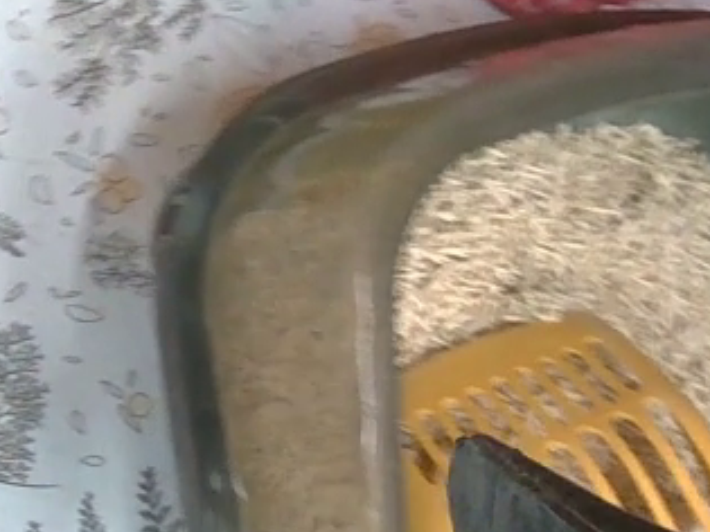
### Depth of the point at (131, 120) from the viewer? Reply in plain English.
Maybe 29.4cm.

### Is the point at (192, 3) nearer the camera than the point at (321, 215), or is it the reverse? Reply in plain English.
Looks like the point at (321, 215).

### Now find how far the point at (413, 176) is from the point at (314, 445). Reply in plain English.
5.9cm or so.

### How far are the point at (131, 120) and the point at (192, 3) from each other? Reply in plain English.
Estimated: 4.4cm.

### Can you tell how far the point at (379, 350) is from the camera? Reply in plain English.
19.5cm or so.

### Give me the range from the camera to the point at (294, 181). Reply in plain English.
I'd estimate 21.3cm.

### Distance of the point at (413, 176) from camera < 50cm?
Yes

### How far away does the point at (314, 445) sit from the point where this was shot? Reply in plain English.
Depth: 20.3cm.

